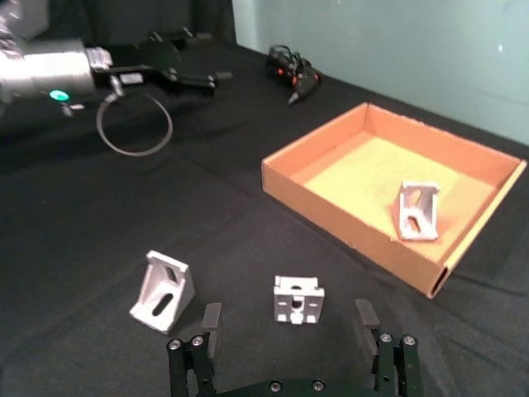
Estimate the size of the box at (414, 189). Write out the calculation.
Actual size ≈ 20.4 cm
Opposite edges: (320, 127), (478, 231)
Size in pixels = √((478 − 320)² + (231 − 127)²) = 189 px
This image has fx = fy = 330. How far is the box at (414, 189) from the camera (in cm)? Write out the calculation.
Distance = focal length × actual size / size in pixels = 330 × 20.4 / 189 = 35.6 cm
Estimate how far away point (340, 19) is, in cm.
86.4
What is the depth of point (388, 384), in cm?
11.7
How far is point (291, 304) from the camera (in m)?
0.237
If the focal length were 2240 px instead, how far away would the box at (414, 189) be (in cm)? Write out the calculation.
Distance = focal length × actual size / size in pixels = 2240 × 20.4 / 189 = 241.8 cm
